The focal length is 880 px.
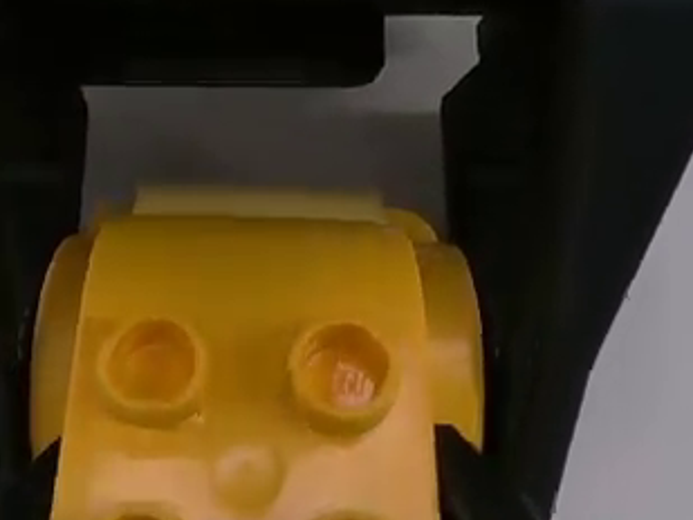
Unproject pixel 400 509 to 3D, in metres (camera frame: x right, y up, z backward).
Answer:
(0.005, -0.023, -0.084)

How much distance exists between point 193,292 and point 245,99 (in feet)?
0.281

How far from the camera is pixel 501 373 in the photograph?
10.8 cm

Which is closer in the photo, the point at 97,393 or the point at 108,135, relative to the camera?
the point at 97,393

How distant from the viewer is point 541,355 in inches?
4.09

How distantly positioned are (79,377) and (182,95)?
93 mm

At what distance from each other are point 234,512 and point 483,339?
4.2cm

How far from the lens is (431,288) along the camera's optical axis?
103mm

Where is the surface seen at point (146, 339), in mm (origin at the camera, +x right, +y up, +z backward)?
(-19, -8, -85)

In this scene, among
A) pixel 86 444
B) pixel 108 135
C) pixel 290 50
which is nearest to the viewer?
pixel 86 444

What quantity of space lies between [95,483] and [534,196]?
55mm

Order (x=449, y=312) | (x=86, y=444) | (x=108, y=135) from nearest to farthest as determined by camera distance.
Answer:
1. (x=86, y=444)
2. (x=449, y=312)
3. (x=108, y=135)

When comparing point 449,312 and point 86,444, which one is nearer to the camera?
point 86,444

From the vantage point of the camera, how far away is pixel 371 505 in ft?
0.275

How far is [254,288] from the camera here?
8.9 centimetres

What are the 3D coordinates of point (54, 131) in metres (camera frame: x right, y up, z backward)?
(-0.042, 0.019, -0.123)

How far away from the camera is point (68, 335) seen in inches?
3.74

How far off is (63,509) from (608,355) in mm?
99

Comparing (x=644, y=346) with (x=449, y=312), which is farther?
(x=644, y=346)

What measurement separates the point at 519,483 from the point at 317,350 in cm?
3.8

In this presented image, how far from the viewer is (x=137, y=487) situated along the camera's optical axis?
8.1 centimetres

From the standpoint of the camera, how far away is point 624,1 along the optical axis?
0.090 m

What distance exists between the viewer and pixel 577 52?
92 mm
